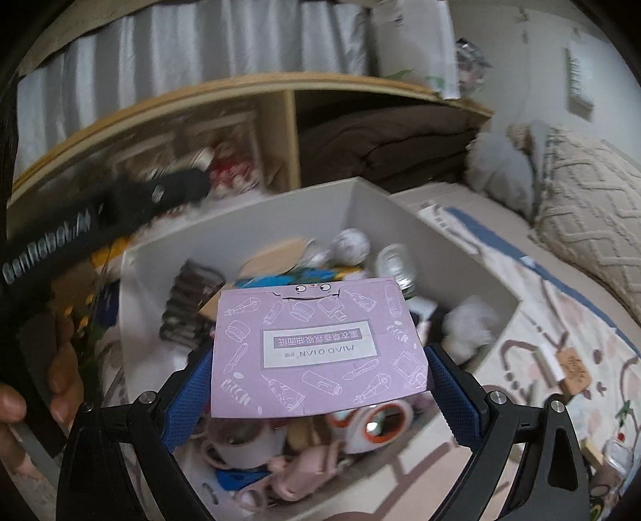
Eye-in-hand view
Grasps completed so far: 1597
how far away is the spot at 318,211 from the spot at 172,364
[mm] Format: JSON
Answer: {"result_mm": 260}
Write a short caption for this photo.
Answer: A gripper holds a lilac box above a white bin of assorted items beside a bed.
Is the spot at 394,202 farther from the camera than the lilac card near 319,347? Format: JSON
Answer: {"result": true}
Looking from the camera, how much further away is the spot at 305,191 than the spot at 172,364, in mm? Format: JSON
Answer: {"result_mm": 69}
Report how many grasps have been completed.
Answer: So far, 1597 grasps have been completed.
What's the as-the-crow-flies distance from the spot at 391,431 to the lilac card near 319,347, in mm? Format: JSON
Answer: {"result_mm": 109}
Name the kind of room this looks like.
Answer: A bedroom
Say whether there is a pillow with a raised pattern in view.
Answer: Yes, there is.
